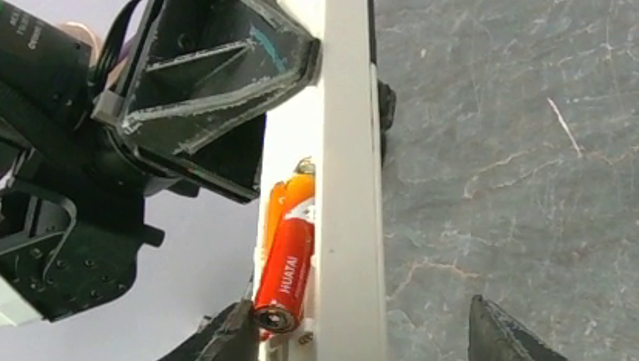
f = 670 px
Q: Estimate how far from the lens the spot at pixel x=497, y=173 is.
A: 0.53 m from the camera.
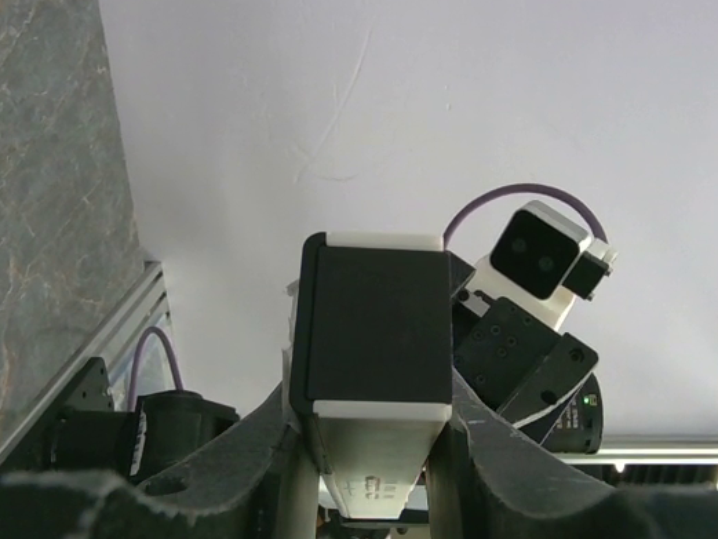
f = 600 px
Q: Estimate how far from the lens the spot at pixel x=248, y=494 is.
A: 0.06 m from the camera.
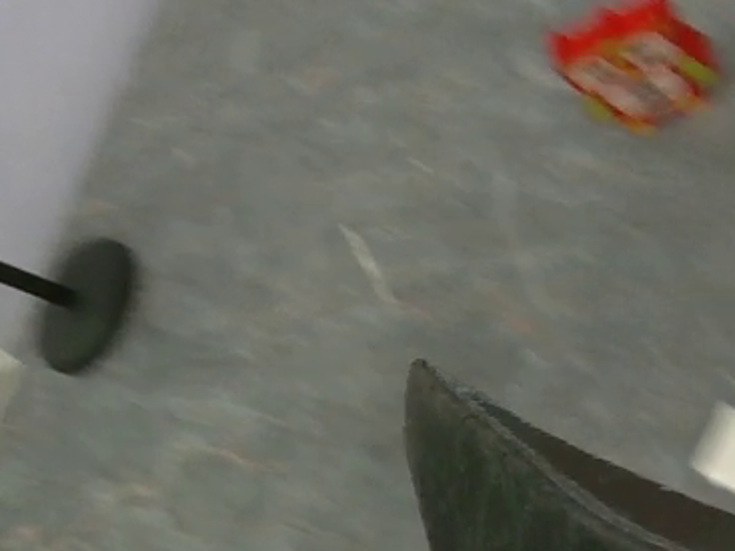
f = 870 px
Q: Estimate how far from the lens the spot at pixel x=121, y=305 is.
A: 0.64 m from the camera.
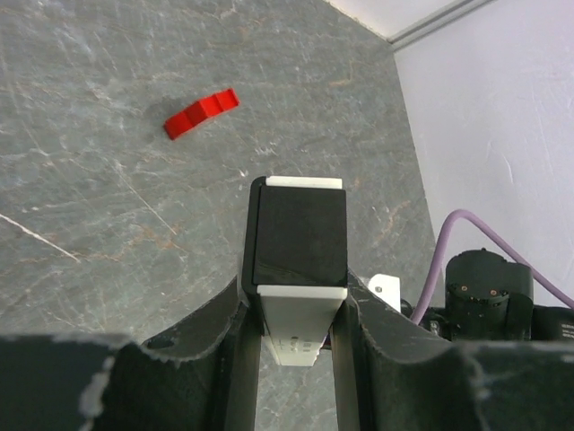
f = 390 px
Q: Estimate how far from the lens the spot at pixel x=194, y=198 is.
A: 0.40 m from the camera.
